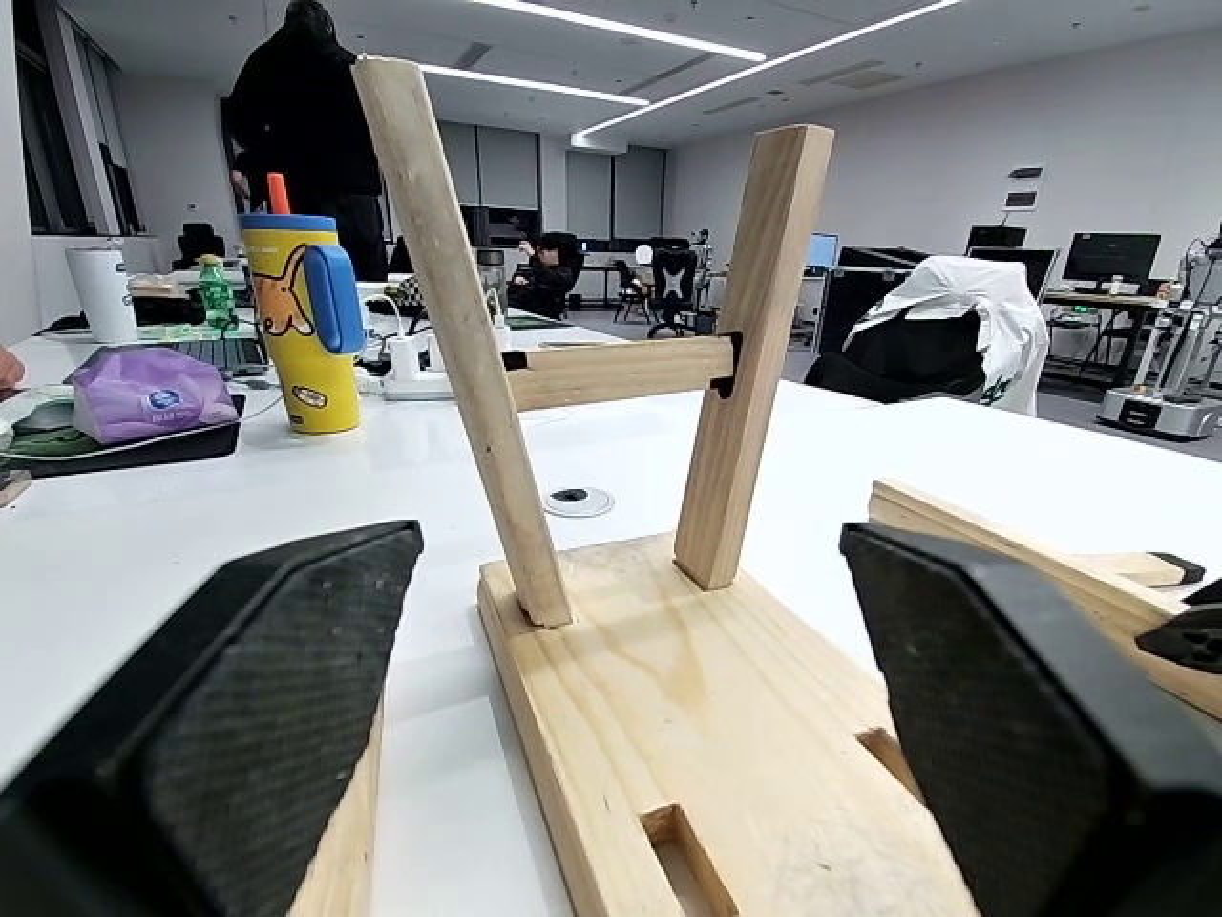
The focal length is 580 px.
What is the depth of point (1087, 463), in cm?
56.8
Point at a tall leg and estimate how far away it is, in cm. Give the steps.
Pixel: (791, 157)
Endpoints: (696, 581), (797, 128)
Size in pixels = sqrt((797 - 696)**2 + (581 - 128)**2) = 464 px
Actual size ~ 20.3 cm
Distance from the camera = focal length * actual size / size in pixels = 580 * 20.3 / 464 = 25.4 cm
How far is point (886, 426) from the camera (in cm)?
67.8
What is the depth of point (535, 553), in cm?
24.3
